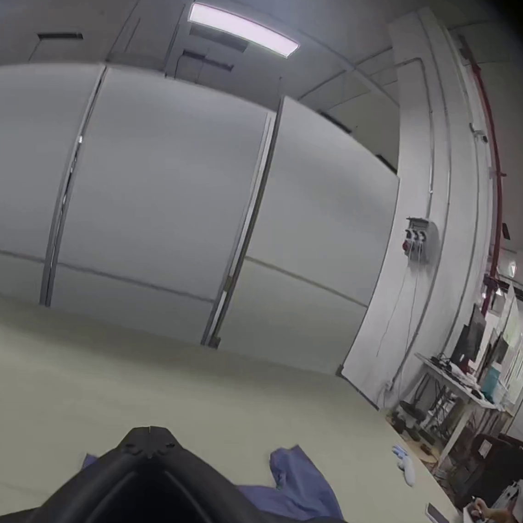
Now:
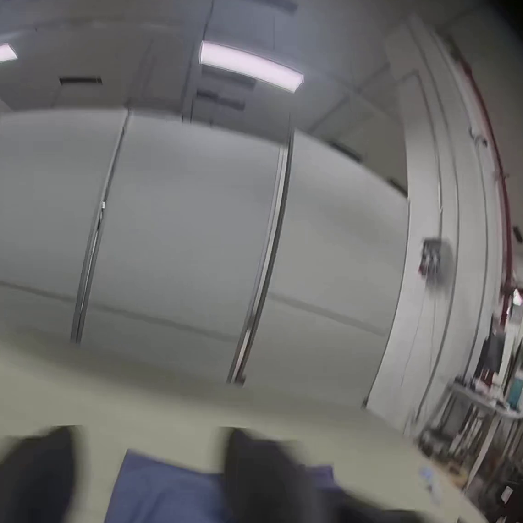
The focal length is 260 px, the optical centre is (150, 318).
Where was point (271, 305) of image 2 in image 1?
[248, 266]
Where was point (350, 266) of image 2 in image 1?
[333, 236]
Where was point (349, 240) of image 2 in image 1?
[333, 210]
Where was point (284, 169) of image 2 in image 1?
[271, 134]
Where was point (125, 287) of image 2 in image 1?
[97, 248]
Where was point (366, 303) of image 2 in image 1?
[345, 275]
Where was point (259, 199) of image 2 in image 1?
[242, 160]
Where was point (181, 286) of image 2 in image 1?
[155, 247]
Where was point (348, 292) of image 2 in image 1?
[328, 262]
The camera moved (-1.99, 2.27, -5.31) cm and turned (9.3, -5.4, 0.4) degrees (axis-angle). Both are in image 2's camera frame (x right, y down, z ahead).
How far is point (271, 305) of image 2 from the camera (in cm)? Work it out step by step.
Same point in image 1: (248, 266)
Lens distortion: too large to triangulate
Estimated depth ≈ 145.5 cm
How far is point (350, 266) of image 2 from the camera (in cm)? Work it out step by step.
Same point in image 1: (333, 236)
Lens distortion: too large to triangulate
Estimated depth ≈ 137.3 cm
